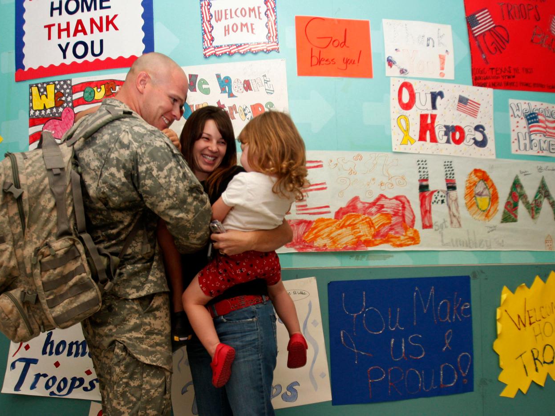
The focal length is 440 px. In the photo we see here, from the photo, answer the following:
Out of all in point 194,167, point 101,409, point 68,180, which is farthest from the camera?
point 101,409

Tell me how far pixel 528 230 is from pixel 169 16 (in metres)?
2.23

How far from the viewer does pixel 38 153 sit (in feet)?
4.31

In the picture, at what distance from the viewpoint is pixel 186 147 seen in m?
1.78

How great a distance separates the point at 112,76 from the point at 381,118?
1391mm

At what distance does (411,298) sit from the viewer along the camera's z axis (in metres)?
2.28

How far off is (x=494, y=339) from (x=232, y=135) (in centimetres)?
174

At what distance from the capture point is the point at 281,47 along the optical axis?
88.5 inches

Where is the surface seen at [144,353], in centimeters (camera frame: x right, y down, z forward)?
(-41, 45, 136)

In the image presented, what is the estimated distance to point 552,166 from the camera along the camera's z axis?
252 cm

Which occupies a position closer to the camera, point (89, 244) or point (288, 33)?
point (89, 244)

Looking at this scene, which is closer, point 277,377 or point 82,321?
point 82,321

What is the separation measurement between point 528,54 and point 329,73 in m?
1.17

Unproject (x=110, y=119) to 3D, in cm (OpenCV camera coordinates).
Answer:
(-52, -28, 137)

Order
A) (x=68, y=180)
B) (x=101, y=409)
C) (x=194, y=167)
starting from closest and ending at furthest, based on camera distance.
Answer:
(x=68, y=180), (x=194, y=167), (x=101, y=409)

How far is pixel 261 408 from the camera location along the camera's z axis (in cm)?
145

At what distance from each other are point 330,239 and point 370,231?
0.22m

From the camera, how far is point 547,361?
2.40 meters

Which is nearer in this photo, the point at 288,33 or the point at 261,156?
the point at 261,156

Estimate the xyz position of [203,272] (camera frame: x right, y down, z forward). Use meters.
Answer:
(-0.25, 0.22, 1.49)

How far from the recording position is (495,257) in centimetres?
240

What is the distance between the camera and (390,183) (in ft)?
7.55

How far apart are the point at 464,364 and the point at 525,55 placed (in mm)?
1725
